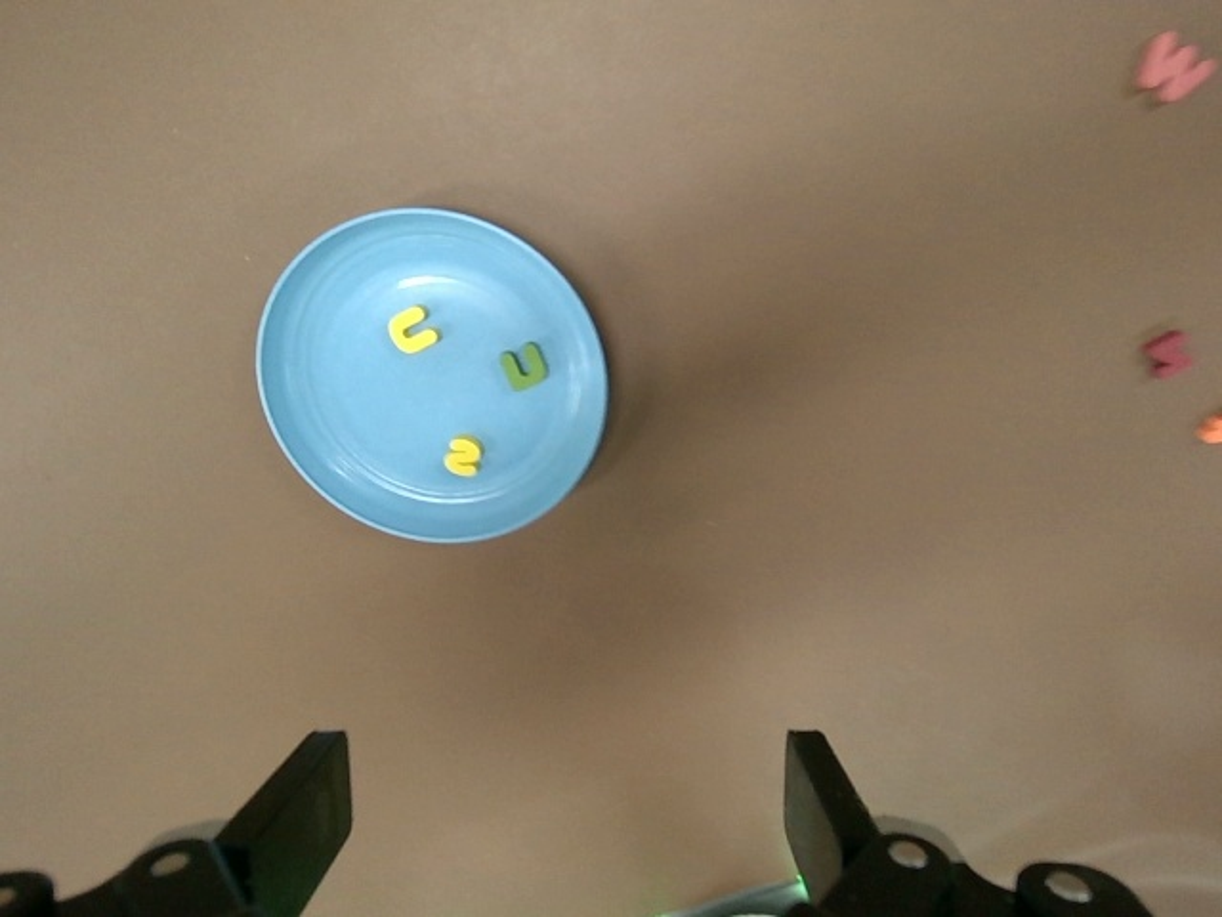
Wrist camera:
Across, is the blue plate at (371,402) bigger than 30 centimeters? no
